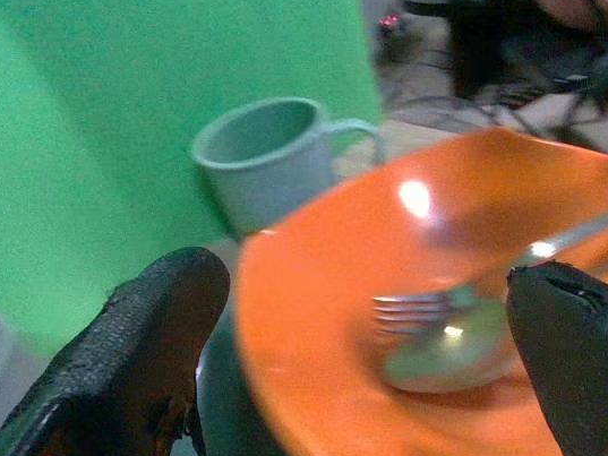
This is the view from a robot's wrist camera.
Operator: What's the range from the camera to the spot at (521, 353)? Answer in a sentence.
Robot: The spot at (521, 353) lies at roughly 9.6 cm from the camera.
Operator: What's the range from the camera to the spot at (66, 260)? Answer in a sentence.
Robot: The spot at (66, 260) lies at roughly 29.1 cm from the camera.
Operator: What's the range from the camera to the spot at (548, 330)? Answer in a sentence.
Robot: The spot at (548, 330) lies at roughly 8.3 cm from the camera.
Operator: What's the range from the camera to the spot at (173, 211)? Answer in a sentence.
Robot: The spot at (173, 211) lies at roughly 32.3 cm from the camera.
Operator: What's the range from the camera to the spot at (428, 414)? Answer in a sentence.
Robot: The spot at (428, 414) lies at roughly 18.8 cm from the camera.
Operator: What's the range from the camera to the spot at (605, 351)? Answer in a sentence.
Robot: The spot at (605, 351) lies at roughly 6.6 cm from the camera.
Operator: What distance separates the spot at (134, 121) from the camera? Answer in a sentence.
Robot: Measured from the camera, the spot at (134, 121) is 29.0 cm away.
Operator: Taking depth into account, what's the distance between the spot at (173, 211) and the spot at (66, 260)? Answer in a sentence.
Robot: The segment joining the spot at (173, 211) and the spot at (66, 260) has a length of 7.4 cm.
